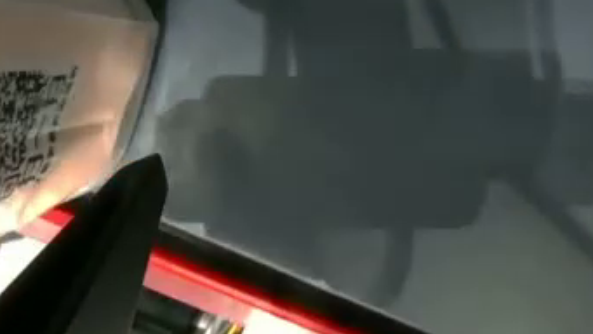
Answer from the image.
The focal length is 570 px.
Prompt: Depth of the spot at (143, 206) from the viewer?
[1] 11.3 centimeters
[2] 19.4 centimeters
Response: [1]

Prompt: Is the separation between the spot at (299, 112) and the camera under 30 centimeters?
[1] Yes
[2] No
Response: [1]

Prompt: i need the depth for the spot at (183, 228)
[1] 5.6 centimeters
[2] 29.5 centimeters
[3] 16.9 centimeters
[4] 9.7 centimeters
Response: [3]

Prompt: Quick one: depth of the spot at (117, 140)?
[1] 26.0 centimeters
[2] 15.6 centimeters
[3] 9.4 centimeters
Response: [2]

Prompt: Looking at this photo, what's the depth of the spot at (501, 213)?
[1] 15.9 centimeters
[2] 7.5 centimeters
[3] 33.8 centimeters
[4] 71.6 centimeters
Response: [1]

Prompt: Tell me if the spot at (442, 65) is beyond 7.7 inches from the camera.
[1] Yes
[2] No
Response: [2]

